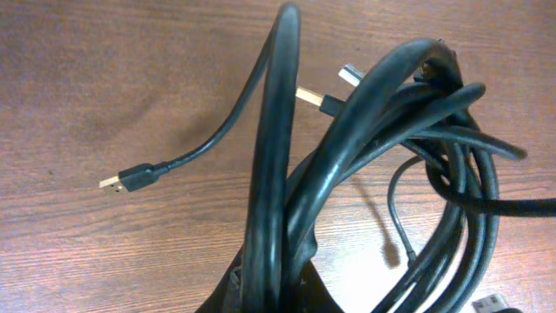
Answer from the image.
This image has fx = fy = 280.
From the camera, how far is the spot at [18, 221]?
roughly 20.1 cm
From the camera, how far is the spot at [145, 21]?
roughly 23.7 cm
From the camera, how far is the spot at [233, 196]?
roughly 24.5 cm
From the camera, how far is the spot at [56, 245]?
roughly 20.6 cm
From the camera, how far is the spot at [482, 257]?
roughly 13.0 cm
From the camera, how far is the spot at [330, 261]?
roughly 26.5 cm
